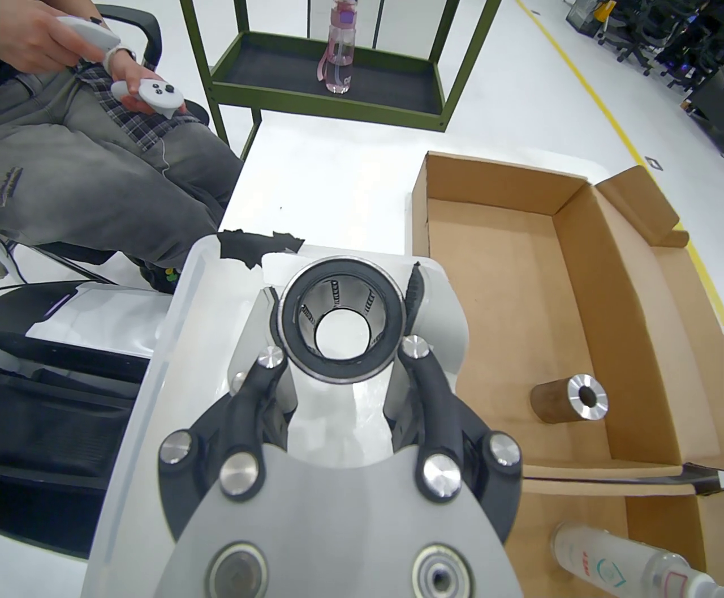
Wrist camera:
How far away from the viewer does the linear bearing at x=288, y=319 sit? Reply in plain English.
The estimated depth of the linear bearing at x=288, y=319 from the camera is 10.8 centimetres.

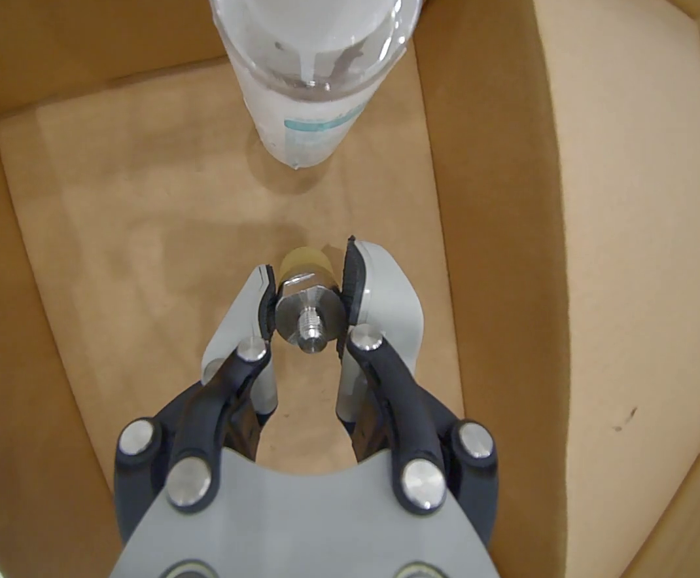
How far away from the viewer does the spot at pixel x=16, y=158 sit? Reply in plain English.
The estimated depth of the spot at pixel x=16, y=158 from the camera is 12.2 centimetres.

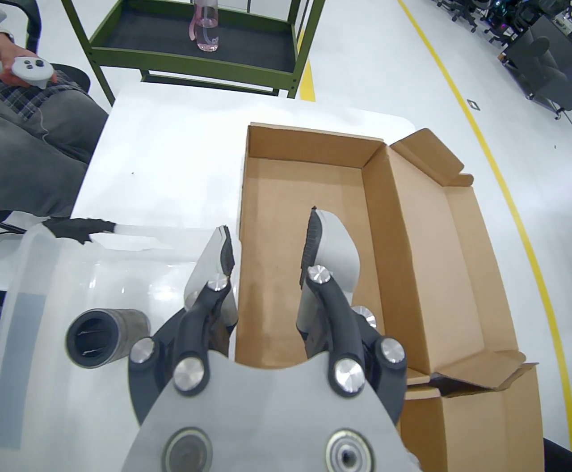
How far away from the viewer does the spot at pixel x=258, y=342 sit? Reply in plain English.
The estimated depth of the spot at pixel x=258, y=342 from the camera is 26.5 centimetres.

